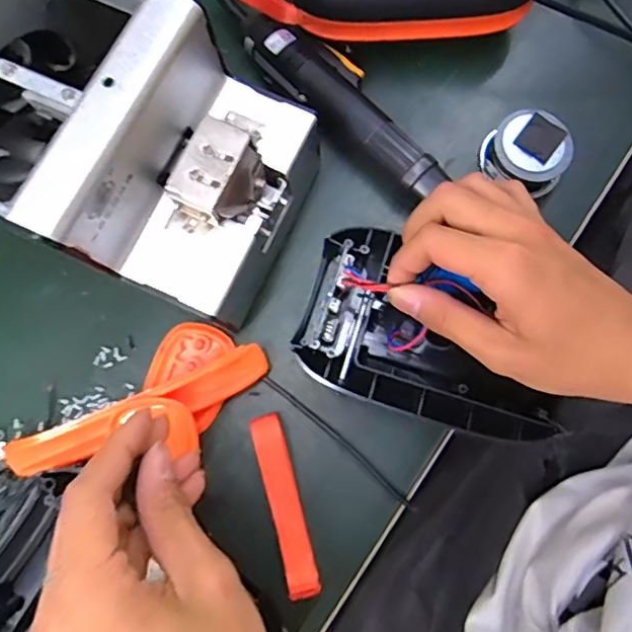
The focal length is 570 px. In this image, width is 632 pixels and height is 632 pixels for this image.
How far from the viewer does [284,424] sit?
35.7 centimetres

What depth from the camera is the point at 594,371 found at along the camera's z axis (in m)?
0.272

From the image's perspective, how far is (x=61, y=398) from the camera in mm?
367

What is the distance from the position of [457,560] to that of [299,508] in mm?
232

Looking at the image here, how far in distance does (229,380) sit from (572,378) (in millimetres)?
188

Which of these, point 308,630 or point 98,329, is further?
point 98,329

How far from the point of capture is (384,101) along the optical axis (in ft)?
1.212

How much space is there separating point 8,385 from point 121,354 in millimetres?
69

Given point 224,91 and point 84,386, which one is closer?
point 224,91

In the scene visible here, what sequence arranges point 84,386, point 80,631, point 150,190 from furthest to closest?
point 84,386 > point 150,190 > point 80,631

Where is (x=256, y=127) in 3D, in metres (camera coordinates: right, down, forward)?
(-0.032, -0.103, 0.299)

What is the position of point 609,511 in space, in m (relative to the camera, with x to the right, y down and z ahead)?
(0.227, 0.148, 0.451)

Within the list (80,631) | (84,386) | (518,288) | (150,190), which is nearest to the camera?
(80,631)

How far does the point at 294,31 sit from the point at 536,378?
0.267 m

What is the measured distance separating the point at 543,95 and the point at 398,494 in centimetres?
29.9

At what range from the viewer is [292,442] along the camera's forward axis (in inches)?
14.05

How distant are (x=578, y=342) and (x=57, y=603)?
0.758ft

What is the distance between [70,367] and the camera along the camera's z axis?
371 mm

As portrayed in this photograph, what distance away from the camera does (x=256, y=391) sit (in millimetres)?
361

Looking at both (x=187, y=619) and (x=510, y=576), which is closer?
(x=187, y=619)

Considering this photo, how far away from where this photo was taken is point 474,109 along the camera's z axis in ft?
1.238

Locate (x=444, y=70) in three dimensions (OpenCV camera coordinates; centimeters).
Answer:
(9.2, -17.6, 37.8)

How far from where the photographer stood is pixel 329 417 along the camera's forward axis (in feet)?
1.176
